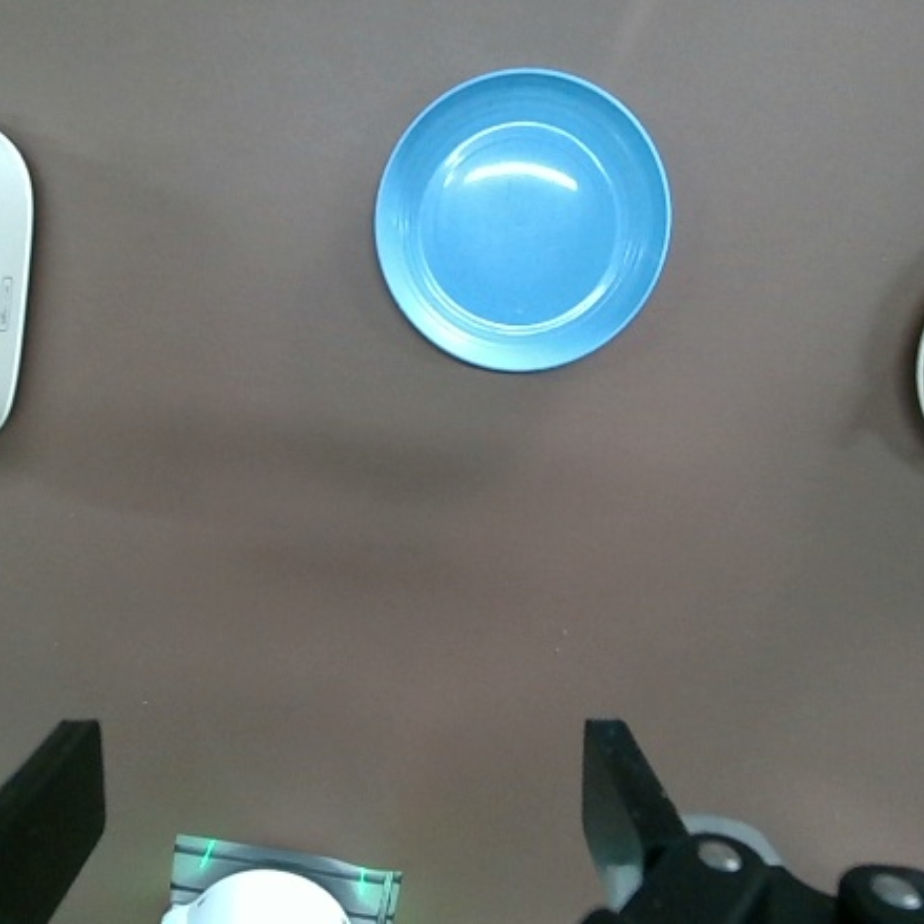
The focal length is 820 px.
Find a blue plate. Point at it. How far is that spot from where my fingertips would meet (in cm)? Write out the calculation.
Where the fingertips would meet: pixel (347, 736), depth ≈ 16.4 cm
Blue plate: pixel (523, 200), depth ≈ 56.5 cm
Forward = object depth - fingertip depth = 56.5 - 16.4 = 40.1 cm
Right of the fingertips ≈ 9.8 cm
Down from the fingertips ≈ -22.1 cm
Distance = √(forward² + right² + down²) = √(40.1² + 9.8² + (-22.1)²) = 46.8 cm
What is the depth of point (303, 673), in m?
0.66
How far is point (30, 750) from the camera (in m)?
0.68
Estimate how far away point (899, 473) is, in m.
0.61
